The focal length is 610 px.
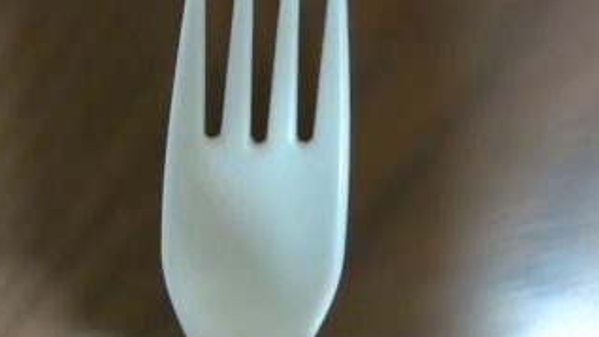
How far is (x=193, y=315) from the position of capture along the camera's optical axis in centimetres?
9.0

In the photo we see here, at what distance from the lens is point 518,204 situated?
3.42 inches

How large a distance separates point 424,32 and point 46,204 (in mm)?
62

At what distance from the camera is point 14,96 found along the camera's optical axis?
0.089m

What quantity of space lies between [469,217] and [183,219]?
40 millimetres

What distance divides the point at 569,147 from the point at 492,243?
1.6cm

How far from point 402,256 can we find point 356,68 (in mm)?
28

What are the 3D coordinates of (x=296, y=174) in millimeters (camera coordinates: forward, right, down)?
(85, -1, 1)

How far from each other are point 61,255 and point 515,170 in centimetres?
6.9

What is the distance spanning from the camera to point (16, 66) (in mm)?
88

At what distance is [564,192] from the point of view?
86mm

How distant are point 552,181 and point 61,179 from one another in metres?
0.071

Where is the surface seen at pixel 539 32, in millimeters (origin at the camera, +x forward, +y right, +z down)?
(81, 30, -17)

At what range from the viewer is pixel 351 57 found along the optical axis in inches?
3.30

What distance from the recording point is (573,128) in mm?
84

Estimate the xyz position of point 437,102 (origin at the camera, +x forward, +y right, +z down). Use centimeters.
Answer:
(8.4, 1.8, -0.9)

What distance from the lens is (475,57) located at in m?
0.083

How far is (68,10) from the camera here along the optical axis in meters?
0.085
